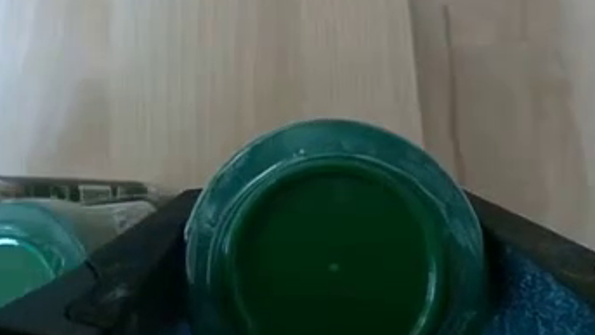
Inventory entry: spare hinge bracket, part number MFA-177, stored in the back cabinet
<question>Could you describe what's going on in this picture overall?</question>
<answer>A round, dark green lid-like object fills the lower middle of the view, with dark gripper jaws on either side of it. Another green round object and some clear packaging are at the left edge. Behind them is a light wood-look surface.</answer>
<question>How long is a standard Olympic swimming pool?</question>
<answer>A standard Olympic swimming pool is 50 metres long.</answer>
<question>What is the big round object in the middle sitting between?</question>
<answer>It is between the dark jaws of what looks like a gripper.</answer>
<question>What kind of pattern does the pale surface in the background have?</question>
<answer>It has a fine, streaky wood grain.</answer>
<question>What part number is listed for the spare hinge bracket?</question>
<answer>The spare hinge bracket is listed as part number MFA-177.</answer>
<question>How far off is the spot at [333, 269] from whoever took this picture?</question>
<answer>Roughly 8.1 centimetres</answer>
